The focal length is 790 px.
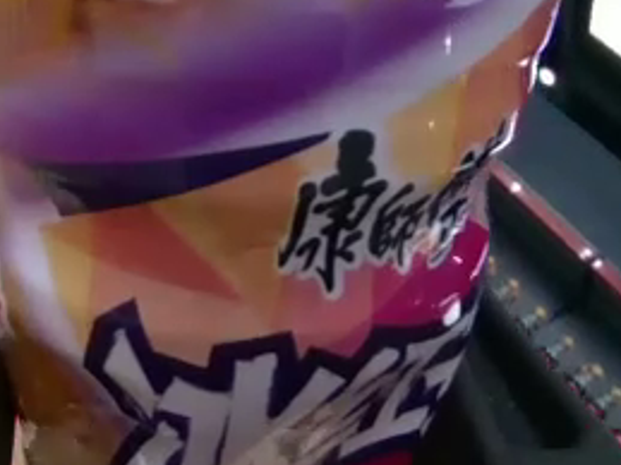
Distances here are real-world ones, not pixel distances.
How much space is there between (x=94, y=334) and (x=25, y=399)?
2.1 centimetres

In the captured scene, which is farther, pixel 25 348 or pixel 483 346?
pixel 483 346

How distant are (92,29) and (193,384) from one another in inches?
1.37

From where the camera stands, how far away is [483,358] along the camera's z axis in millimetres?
98

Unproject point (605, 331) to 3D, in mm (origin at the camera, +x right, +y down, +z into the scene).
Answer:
(720, 252, 2157)

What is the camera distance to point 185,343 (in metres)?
0.07

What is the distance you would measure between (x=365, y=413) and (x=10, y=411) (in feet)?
0.14

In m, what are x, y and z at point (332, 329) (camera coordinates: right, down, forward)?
(0.002, 0.009, 0.075)

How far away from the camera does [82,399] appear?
7.8 cm

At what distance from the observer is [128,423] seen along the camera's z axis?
0.254ft

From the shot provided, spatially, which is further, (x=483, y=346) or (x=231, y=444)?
(x=483, y=346)

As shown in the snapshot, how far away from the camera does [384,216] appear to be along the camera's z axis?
0.07 m

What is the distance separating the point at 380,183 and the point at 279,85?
1.4 centimetres

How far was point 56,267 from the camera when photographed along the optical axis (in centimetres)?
7.0

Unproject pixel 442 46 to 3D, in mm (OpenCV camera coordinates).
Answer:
(10, -15, 65)

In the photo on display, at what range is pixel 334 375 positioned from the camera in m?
0.08

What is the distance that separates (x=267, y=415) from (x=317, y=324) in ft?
0.04

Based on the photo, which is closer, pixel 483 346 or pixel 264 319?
pixel 264 319

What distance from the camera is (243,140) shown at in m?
0.06

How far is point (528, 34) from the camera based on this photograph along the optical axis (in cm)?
7.1
